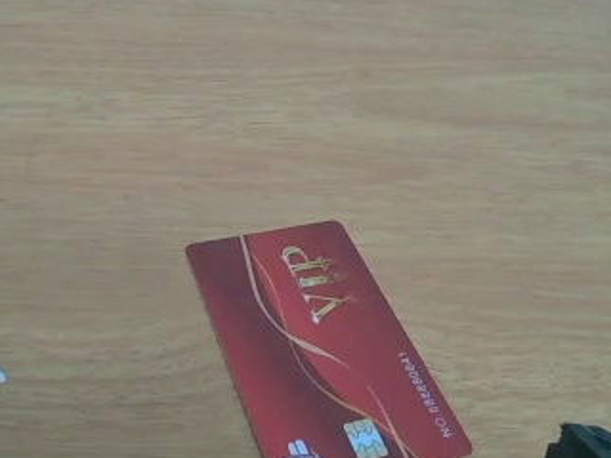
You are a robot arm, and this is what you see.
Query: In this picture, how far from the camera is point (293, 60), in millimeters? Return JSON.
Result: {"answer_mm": 314}
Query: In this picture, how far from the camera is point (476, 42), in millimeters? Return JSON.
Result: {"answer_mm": 349}
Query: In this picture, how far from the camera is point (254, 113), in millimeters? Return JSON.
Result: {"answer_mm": 285}
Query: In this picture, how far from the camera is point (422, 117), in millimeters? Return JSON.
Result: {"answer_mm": 303}
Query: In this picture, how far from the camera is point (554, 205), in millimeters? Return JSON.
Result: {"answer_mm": 281}
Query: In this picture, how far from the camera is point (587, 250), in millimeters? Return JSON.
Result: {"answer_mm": 267}
